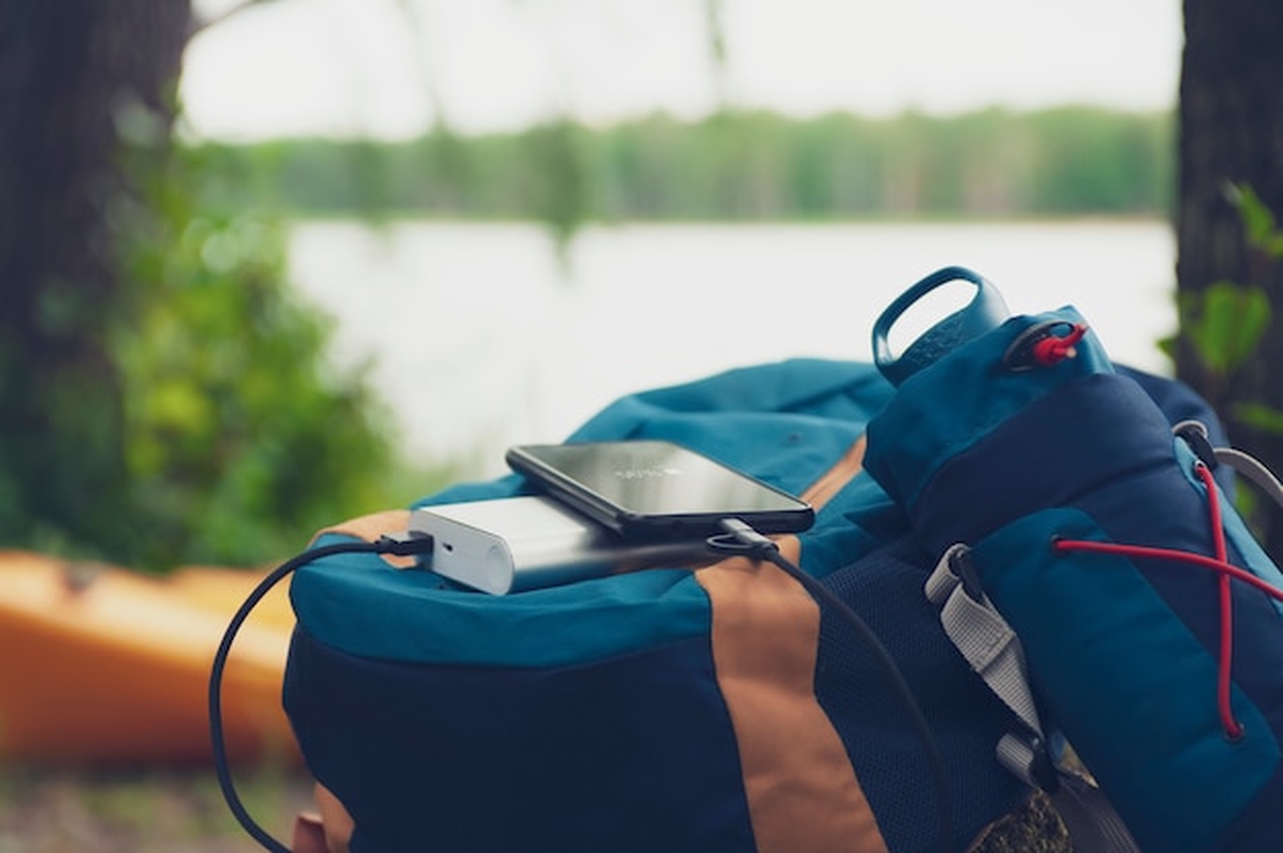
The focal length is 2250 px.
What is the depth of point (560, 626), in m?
0.913
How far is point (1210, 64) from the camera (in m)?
1.412
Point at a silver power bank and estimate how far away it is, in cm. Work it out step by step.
Pixel: (535, 546)
Edges: (410, 530), (712, 558)
Span in pixels = sqrt((712 - 410)**2 + (558 - 530)**2) = 303 px
Actual span ~ 12.8 cm
Depth = focal length * actual span / span in pixels = 2250 * 12.8 / 303 = 95.0 cm
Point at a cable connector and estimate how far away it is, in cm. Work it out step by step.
Pixel: (740, 540)
Edges: (710, 538), (777, 550)
Span in pixels = sqrt((777 - 710)**2 + (550 - 538)**2) = 68 px
Actual span ~ 2.9 cm
Depth = focal length * actual span / span in pixels = 2250 * 2.9 / 68 = 96.0 cm
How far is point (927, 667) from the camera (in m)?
0.961
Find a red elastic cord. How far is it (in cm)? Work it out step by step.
Pixel: (1222, 589)
Edges: (1195, 468), (1240, 737)
Span in pixels = sqrt((1240 - 1195)**2 + (737 - 468)**2) = 273 px
Actual span ~ 10.9 cm
Depth = focal length * actual span / span in pixels = 2250 * 10.9 / 273 = 89.8 cm
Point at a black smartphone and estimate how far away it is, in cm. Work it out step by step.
Pixel: (658, 486)
Edges: (507, 458), (814, 519)
Span in pixels = sqrt((814 - 507)**2 + (519 - 458)**2) = 313 px
Actual span ~ 14.0 cm
Depth = focal length * actual span / span in pixels = 2250 * 14.0 / 313 = 100.6 cm
